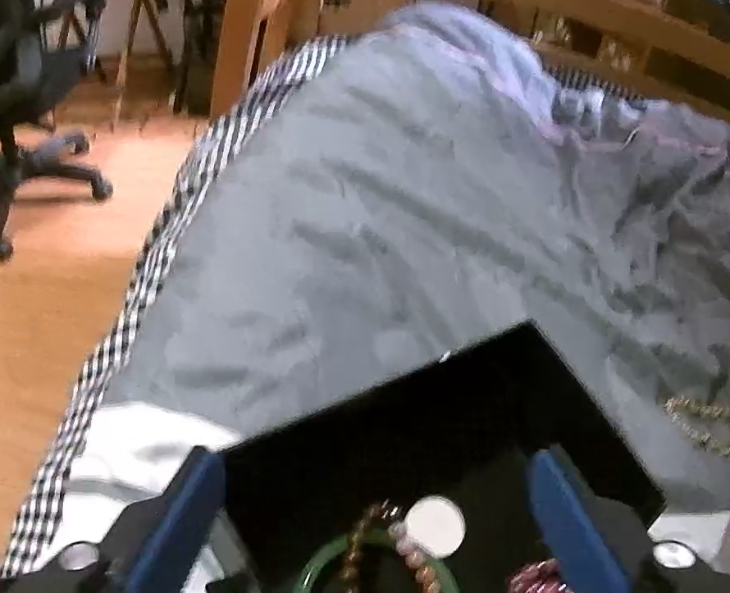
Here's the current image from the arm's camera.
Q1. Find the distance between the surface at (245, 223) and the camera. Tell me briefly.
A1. About 31.1 cm.

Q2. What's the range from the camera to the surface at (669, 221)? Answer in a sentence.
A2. It's 44.6 cm away.

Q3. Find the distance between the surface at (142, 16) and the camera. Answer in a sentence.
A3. It's roughly 174.6 cm from the lens.

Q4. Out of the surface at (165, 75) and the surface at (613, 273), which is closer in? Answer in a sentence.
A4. I'd say the surface at (613, 273).

